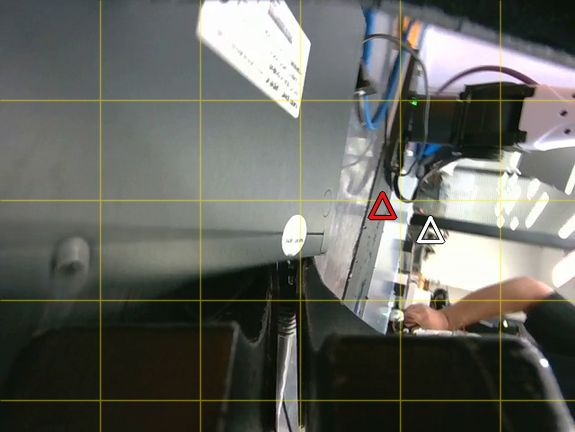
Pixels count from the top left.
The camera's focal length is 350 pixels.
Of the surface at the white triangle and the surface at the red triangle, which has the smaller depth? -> It's the surface at the red triangle.
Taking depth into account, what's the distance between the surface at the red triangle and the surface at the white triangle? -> Close to 393.7 cm.
